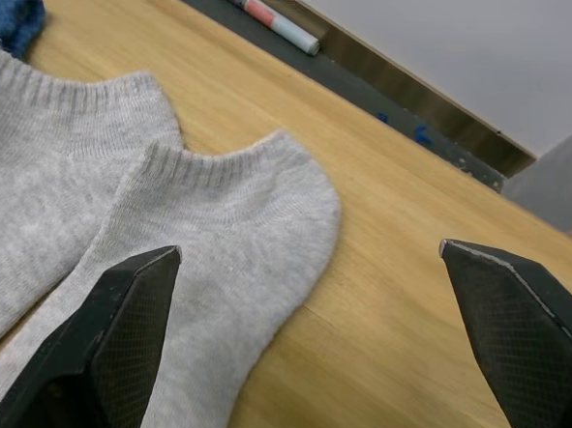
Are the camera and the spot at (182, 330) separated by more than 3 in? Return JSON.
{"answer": true}
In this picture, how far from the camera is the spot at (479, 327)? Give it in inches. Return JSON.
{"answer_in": 3.3}
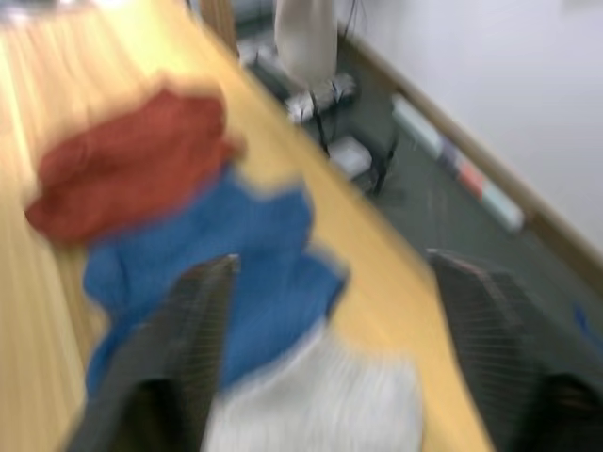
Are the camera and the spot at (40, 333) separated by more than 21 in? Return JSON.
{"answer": false}
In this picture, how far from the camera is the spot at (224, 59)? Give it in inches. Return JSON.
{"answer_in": 17.6}
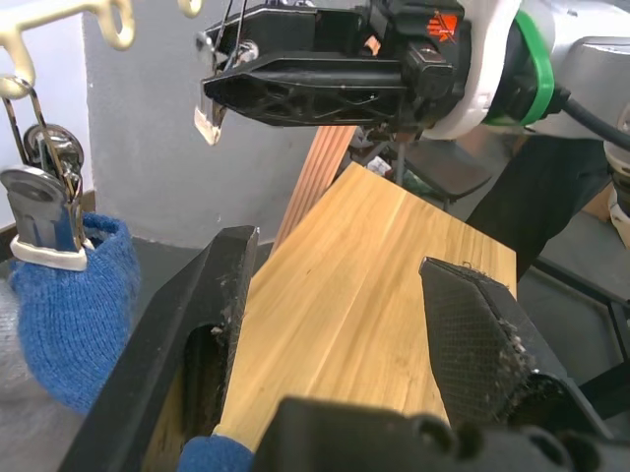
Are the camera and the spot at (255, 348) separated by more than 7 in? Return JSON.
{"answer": true}
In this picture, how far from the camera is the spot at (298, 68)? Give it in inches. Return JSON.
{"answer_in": 5.0}
